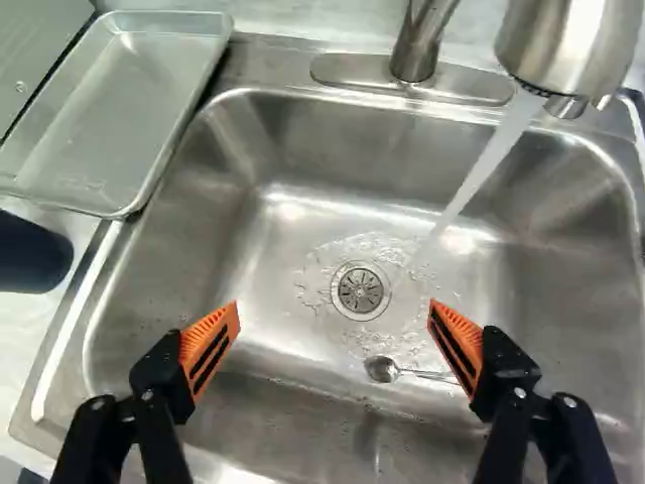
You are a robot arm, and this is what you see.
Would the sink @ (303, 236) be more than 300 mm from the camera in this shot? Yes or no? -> yes
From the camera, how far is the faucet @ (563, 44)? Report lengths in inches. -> About 3.3 in from the camera.
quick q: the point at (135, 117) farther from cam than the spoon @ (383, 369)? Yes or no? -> no
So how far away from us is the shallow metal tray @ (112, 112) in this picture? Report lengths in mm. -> The camera is 323 mm from the shallow metal tray @ (112, 112).
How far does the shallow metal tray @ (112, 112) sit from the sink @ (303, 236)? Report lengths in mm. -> My estimate is 332 mm.
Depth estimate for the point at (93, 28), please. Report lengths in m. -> About 0.342 m.
